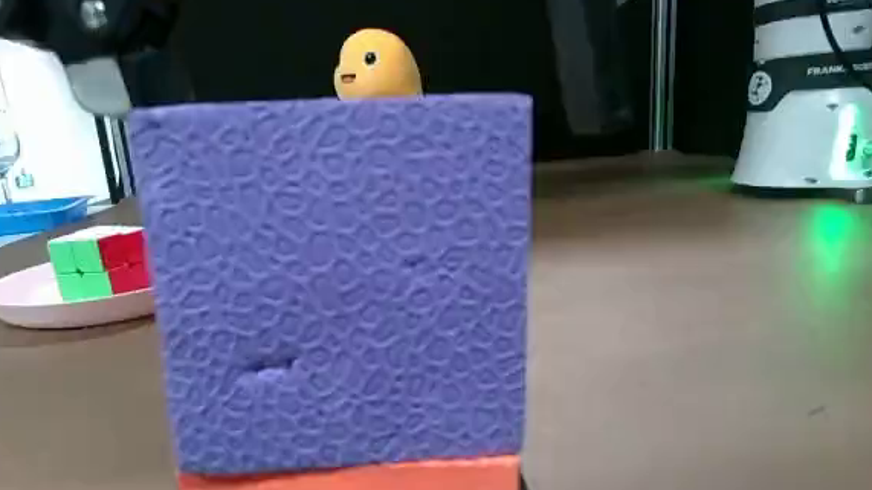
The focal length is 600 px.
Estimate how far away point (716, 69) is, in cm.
113.1
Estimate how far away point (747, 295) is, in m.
0.36
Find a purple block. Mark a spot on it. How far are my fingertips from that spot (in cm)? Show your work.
Where the fingertips would meet: at (376, 472), depth ≈ 15.6 cm
Purple block: at (338, 245), depth ≈ 9.2 cm
Forward = object depth - fingertip depth = 9.2 - 15.6 = -6.4 cm
Right of the fingertips ≈ -0.2 cm
Down from the fingertips ≈ -5.6 cm
Straight-line distance = √(forward² + right² + down²) = √((-6.4)² + (-0.2)² + (-5.6)²) = 8.5 cm
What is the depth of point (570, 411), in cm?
24.1
